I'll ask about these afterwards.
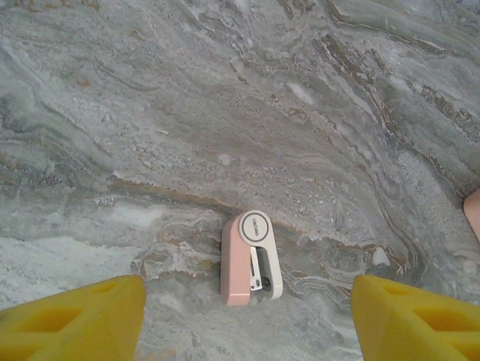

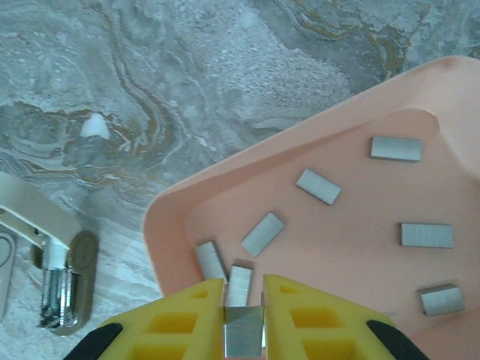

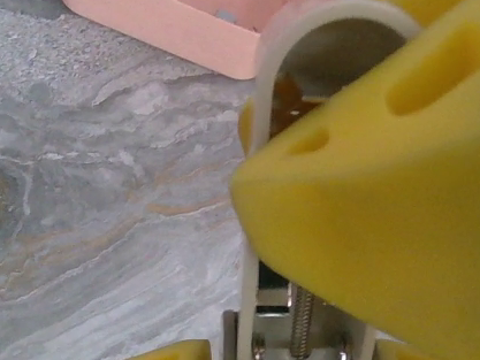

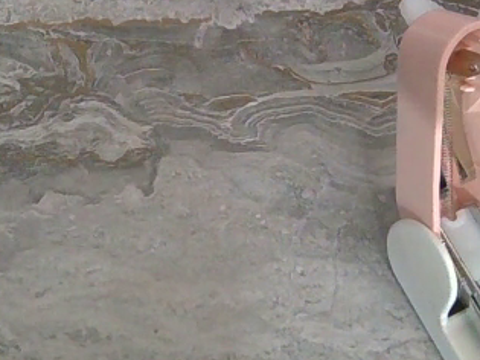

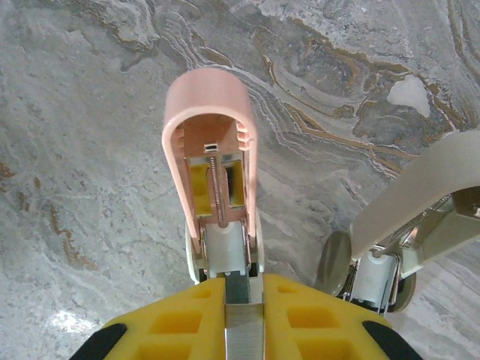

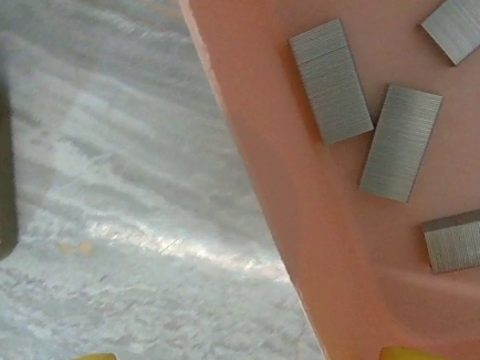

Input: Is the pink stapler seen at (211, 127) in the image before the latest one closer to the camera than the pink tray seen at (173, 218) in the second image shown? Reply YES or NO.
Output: YES
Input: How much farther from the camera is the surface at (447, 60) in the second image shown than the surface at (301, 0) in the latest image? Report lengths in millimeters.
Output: 30
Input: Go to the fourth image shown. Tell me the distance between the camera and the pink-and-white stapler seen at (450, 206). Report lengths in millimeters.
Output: 165
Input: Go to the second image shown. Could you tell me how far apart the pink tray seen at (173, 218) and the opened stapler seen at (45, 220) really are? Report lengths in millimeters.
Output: 64
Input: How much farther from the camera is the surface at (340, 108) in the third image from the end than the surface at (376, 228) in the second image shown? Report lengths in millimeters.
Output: 36
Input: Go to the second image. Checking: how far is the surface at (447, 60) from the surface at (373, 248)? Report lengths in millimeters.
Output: 102
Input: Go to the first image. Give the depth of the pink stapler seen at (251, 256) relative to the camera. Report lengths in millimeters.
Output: 210
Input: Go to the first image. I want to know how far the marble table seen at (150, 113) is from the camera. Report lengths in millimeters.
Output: 233
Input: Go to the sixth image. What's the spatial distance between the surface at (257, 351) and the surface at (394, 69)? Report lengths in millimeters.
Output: 91
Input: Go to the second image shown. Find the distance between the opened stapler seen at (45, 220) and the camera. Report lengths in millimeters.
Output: 148
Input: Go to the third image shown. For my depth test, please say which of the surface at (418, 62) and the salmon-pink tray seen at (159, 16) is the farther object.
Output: salmon-pink tray seen at (159, 16)
